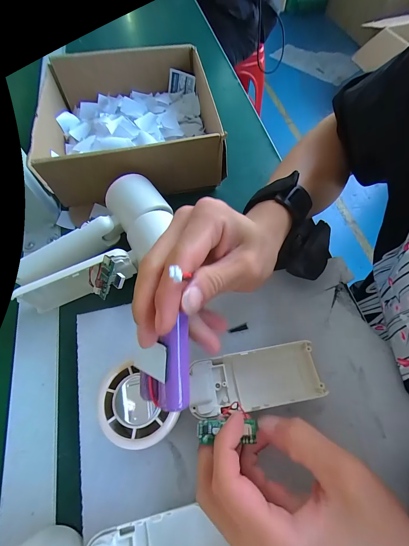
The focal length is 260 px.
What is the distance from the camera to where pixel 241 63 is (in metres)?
1.109

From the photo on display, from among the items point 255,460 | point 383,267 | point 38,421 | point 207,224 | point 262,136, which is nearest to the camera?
point 207,224

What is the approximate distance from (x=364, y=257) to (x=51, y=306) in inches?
49.25

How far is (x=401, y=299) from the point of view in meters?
0.213

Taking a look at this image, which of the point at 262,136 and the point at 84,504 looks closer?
the point at 84,504

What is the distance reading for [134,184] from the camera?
0.272 meters

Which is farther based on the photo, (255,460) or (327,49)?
(327,49)

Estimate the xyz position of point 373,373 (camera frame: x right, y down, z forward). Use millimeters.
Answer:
(148, 88, 227)

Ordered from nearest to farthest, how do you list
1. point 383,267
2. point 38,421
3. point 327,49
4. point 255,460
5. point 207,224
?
point 207,224
point 255,460
point 38,421
point 383,267
point 327,49

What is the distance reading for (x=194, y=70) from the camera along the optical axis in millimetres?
365

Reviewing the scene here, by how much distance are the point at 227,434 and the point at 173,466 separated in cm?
8.2

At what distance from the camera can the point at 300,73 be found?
5.966 ft

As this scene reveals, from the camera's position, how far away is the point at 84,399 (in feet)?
0.716

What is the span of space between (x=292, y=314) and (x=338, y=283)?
0.064 meters

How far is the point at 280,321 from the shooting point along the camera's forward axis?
0.827 feet

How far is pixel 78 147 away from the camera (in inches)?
12.71

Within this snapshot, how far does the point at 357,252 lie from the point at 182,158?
3.696 ft

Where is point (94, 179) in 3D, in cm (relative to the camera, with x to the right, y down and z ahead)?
(-12.3, -10.5, 29.1)

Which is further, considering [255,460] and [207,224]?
[255,460]

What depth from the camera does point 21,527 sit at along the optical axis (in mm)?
189

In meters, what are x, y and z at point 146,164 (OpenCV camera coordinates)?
(-0.063, -0.119, 0.284)

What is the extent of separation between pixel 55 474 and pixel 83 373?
0.076 meters

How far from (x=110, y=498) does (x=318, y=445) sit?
6.17 inches
